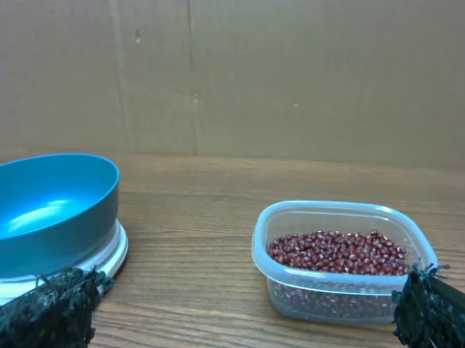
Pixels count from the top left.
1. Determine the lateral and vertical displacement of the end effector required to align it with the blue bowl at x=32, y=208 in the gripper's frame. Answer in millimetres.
The alignment correction needed for the blue bowl at x=32, y=208 in the tool frame is 265mm to the left and 123mm down.
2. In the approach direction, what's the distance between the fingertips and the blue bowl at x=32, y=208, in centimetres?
Approx. 24.8cm.
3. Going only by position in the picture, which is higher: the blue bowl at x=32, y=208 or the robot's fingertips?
In the picture, the blue bowl at x=32, y=208 appears higher than the robot's fingertips.
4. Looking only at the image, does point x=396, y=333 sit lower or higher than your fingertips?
Point x=396, y=333 is lower in the image.
